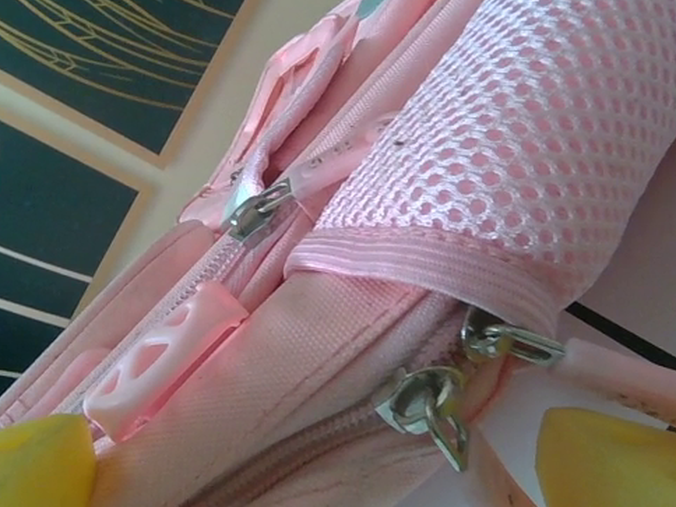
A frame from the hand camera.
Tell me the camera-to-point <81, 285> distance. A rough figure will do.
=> 552 millimetres.
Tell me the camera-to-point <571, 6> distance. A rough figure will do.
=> 118 millimetres.
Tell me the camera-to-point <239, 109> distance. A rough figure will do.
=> 543 millimetres.
